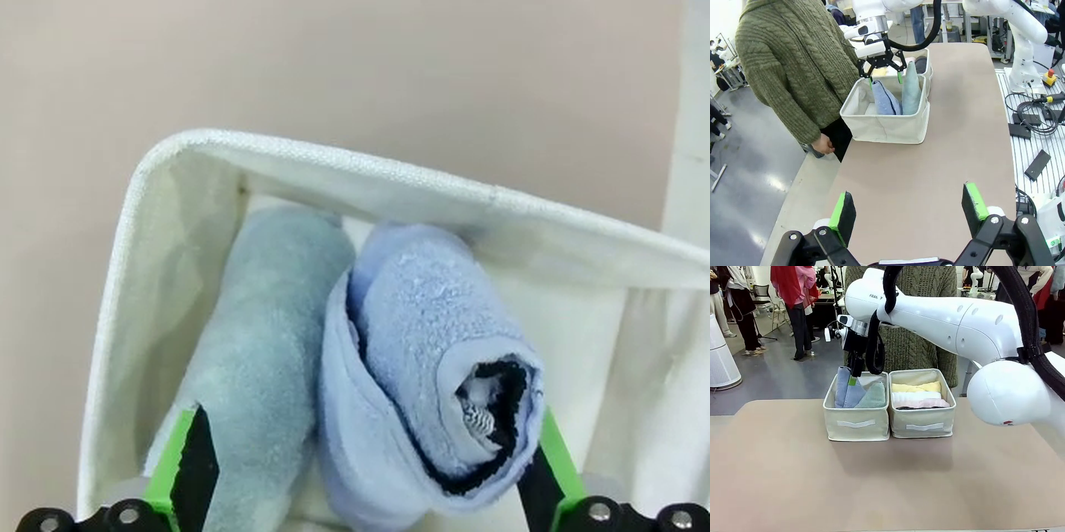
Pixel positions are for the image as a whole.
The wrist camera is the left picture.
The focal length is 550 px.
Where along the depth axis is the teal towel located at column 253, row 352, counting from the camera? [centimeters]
24.4 centimeters
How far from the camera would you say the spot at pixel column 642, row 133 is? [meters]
0.331 meters
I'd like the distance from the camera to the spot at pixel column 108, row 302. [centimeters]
20.0 centimeters
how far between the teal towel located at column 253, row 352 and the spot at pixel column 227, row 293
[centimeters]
4.8 centimeters
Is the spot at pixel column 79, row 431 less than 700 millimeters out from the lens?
Yes
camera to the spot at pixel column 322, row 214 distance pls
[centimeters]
32.0 centimeters
